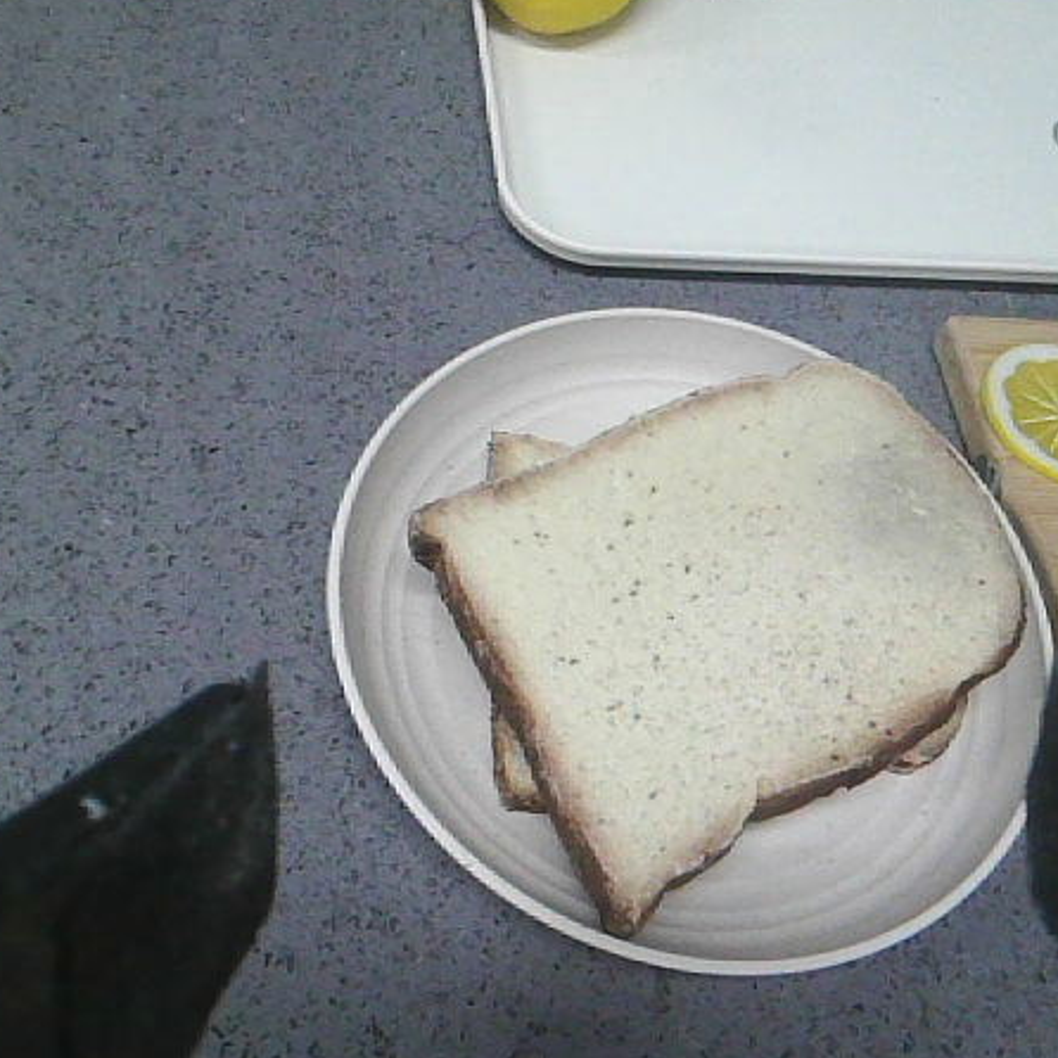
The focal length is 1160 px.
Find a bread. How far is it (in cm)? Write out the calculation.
Position in the image: (738, 598)
Endpoints: (643, 414), (834, 788)
Size in pixels = √((834 - 643)² + (788 - 414)²) = 420 px
Actual size ≈ 10.5 cm
Distance from the camera = focal length × actual size / size in pixels = 1160 × 10.5 / 420 = 29.0 cm
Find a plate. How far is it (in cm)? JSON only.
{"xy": [829, 883], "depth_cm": 29.4}
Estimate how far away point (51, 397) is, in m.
0.33
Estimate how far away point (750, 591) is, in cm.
28.7
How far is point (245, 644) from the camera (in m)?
0.30
